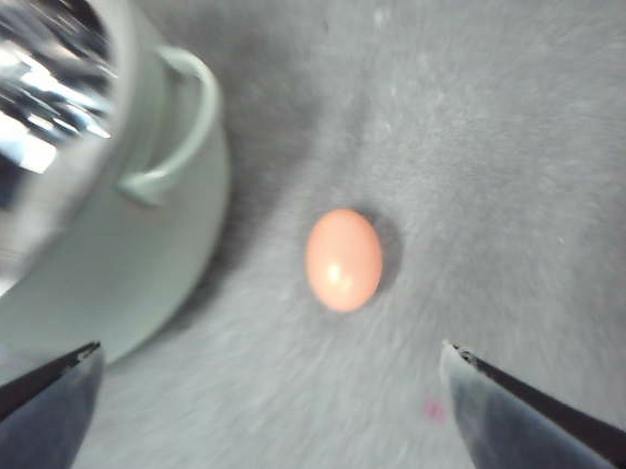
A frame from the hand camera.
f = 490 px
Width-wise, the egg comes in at 0.043 m.
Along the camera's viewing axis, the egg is 0.270 m out.
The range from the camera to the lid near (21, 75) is 0.319 m.
